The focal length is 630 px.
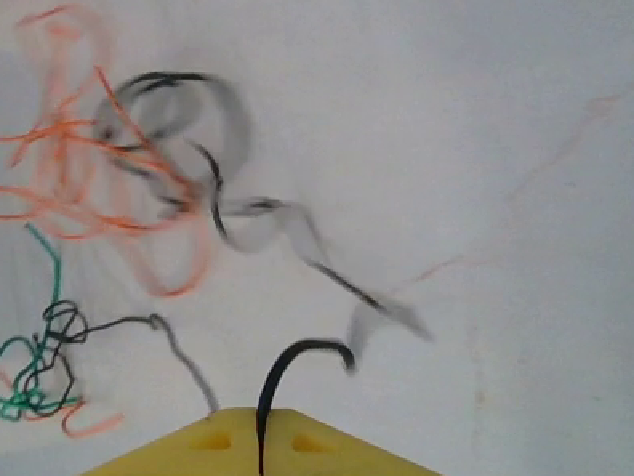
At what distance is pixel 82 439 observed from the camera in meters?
0.318

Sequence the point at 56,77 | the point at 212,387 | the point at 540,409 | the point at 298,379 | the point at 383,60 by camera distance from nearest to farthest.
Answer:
the point at 540,409 → the point at 383,60 → the point at 298,379 → the point at 212,387 → the point at 56,77

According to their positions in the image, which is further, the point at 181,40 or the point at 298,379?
the point at 181,40

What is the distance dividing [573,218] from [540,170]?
14 millimetres

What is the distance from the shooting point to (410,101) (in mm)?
177

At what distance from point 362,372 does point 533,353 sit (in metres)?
0.053

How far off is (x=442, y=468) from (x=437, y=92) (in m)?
0.100

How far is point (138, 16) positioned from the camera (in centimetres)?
27.7

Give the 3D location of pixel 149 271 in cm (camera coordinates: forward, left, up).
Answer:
(27.2, 7.4, -1.5)

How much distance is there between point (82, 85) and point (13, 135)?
9.8 centimetres

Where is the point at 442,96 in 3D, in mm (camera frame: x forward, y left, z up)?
(170, -33, 38)

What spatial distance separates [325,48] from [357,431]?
118 millimetres

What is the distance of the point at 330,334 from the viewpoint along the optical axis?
7.83 inches

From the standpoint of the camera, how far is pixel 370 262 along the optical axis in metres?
0.188

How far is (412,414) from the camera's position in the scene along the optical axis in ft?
0.586

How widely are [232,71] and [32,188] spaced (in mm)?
194

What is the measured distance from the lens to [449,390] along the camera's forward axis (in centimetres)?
17.0

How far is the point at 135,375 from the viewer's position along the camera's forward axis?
0.924 ft

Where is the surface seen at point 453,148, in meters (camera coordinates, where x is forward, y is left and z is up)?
(0.168, -0.036, 0.024)

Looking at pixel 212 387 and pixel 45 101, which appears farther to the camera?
pixel 45 101

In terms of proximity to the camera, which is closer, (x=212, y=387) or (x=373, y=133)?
(x=373, y=133)

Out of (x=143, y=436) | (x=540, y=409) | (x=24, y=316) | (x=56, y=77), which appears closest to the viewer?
(x=540, y=409)

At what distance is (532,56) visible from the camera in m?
0.154
